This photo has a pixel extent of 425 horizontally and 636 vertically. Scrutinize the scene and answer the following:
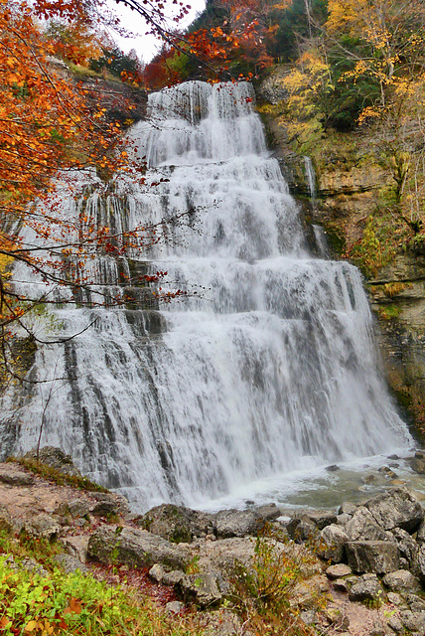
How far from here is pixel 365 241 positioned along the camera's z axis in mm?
14445

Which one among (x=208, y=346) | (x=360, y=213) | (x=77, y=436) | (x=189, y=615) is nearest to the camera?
(x=189, y=615)

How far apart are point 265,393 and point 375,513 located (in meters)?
5.11

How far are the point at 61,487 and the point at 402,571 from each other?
4.90m

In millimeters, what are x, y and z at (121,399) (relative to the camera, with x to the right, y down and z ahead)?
(-2012, 1814, 8484)

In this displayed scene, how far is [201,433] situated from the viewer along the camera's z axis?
29.8 ft

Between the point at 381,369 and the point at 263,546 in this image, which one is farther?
the point at 381,369

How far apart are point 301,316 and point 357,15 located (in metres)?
14.5

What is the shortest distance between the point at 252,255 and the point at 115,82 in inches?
663

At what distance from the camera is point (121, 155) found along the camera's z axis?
518cm

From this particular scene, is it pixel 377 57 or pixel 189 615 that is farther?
pixel 377 57

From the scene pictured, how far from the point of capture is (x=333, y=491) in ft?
26.9

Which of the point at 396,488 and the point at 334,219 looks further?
the point at 334,219

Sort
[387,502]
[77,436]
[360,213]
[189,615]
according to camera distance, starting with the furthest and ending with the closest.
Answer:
[360,213] > [77,436] > [387,502] > [189,615]

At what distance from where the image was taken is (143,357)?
9.34 metres

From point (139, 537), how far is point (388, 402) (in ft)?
34.9

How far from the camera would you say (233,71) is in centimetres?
2436

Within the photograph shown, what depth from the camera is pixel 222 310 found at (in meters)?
12.4

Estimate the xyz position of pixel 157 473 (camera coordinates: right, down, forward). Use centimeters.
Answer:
(-115, 324, 799)

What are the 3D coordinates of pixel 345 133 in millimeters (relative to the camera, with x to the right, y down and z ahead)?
(5985, -8316, 17297)

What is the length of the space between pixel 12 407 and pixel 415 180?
13665mm

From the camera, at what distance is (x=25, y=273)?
11367 mm

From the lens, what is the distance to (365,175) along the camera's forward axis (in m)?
15.4
